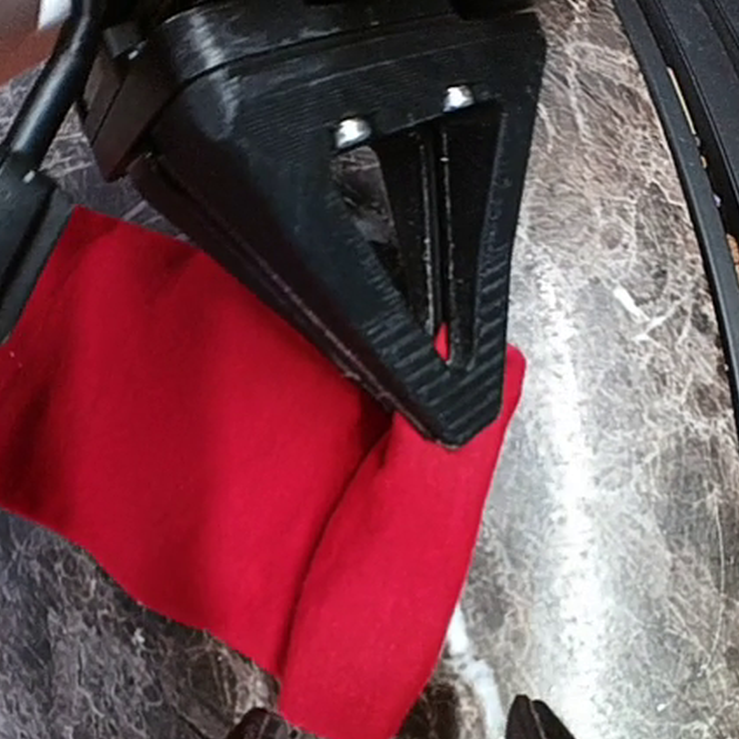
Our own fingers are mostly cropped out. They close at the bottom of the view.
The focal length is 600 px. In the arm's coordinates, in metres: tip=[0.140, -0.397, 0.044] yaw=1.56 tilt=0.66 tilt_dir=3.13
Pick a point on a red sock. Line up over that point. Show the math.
Red sock: at (152, 417)
Spot straight below the gripper: (396, 707)
Error right in the image ≈ -0.055 m
Error up in the image ≈ 0.060 m
Image right, in the arm's axes = (cos(yaw), sin(yaw)) = (cos(1.56), sin(1.56)) = (0.011, 1.000)
Image up, in the arm's axes = (-sin(yaw), cos(yaw)) = (-1.000, 0.011)
Move = error right × image right + error up × image up = -0.055 × (0.011, 1.000) + 0.060 × (-1.000, 0.011) = (-0.061, -0.054) m
Goal = tip + move = (0.140, -0.397) + (-0.061, -0.054) = (0.079, -0.451) m
Distance to move = √((-0.061)² + (-0.054)²) = 0.081 m
Lined up already (within 0.02 m)? 0.081 ≥ 0.02, so no
